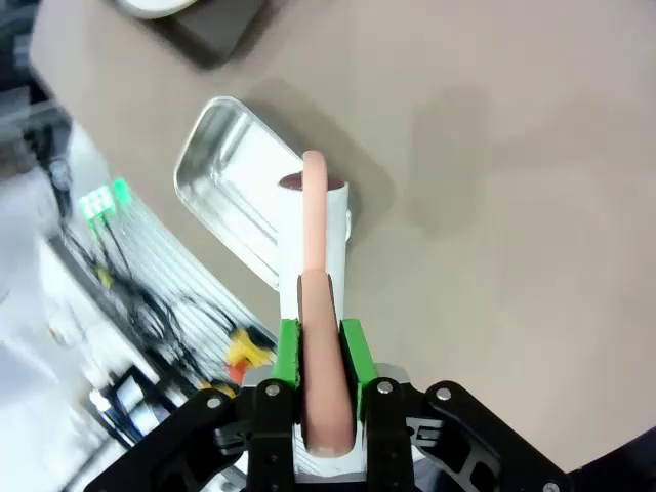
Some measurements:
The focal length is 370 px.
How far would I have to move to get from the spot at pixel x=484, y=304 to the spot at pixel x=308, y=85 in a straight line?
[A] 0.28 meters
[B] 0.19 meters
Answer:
[A] 0.28 meters
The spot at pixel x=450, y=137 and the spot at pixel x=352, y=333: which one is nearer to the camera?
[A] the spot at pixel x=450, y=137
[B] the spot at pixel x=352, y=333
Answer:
[B] the spot at pixel x=352, y=333
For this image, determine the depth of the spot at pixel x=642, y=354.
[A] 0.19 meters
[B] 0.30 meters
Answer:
[B] 0.30 meters
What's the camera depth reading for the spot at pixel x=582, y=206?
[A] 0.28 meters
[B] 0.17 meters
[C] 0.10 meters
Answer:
[A] 0.28 meters
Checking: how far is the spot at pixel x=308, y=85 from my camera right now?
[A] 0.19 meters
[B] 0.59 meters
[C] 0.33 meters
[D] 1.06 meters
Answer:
[C] 0.33 meters
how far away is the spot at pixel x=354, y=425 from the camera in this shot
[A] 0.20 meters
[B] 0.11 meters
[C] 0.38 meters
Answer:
[B] 0.11 meters
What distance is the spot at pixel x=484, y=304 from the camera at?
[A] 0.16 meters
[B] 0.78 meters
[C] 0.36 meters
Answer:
[C] 0.36 meters
